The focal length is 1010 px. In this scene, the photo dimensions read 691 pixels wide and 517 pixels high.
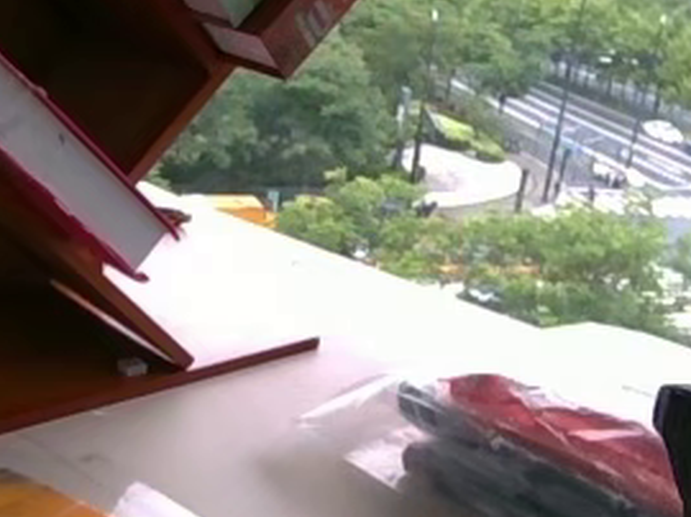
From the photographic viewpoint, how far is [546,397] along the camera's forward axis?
0.427 m

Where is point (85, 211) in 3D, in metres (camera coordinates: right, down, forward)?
(-0.109, -0.020, 0.413)

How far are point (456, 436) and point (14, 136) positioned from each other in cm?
22.3

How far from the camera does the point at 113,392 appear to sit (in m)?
0.505

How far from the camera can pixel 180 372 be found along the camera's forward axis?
20.94 inches

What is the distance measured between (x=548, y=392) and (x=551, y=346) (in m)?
0.098

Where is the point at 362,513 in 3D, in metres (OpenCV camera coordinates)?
(0.006, 0.110, 0.435)

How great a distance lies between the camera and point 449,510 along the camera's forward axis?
1.457 feet

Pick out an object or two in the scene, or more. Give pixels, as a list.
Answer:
- shelf [11,213]

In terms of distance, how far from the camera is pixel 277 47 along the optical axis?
0.461 metres

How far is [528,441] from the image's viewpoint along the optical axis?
41.3cm

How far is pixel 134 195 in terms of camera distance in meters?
0.427

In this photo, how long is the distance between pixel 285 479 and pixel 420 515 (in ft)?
0.205

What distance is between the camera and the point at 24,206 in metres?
0.425
